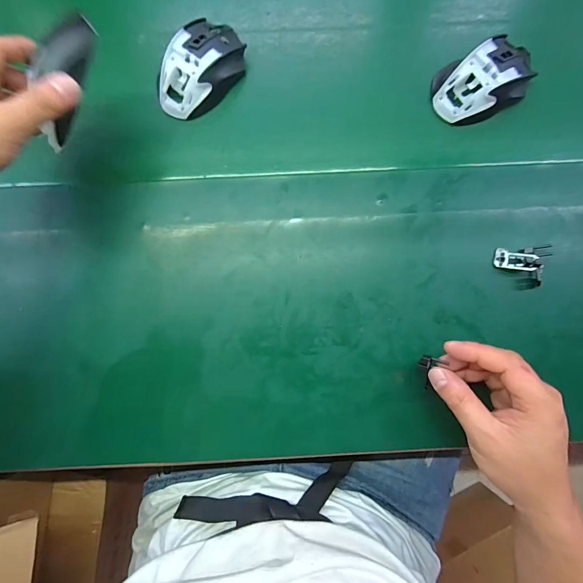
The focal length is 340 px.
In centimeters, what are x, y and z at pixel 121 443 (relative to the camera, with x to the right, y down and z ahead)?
(-17.6, 15.7, 34.7)

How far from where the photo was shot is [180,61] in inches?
13.98

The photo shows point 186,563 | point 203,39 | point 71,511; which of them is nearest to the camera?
point 186,563

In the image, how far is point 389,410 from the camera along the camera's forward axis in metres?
0.357

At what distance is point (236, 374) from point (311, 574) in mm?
183

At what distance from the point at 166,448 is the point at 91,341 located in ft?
0.452

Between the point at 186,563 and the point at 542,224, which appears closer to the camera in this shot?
the point at 186,563

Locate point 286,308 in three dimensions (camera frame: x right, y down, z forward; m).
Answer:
(-0.005, 0.018, 0.361)

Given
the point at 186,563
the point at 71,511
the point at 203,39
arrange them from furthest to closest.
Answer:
the point at 71,511 → the point at 203,39 → the point at 186,563

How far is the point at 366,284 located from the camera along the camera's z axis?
364mm

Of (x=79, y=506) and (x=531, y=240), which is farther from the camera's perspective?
(x=79, y=506)

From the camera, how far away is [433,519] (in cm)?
43.8

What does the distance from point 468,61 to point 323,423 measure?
1.356 feet

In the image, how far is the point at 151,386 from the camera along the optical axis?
355 mm

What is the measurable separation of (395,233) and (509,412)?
7.73 inches

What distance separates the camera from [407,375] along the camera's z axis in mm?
354

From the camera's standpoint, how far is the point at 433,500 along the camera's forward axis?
0.438 m

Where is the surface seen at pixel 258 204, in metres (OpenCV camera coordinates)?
(-0.036, -0.095, 0.367)

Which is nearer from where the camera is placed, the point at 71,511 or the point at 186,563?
the point at 186,563

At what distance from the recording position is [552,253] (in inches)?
14.02

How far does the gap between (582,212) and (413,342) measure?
0.229 m

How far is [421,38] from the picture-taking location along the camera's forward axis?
38.7 centimetres

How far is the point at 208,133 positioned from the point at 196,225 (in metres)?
0.116
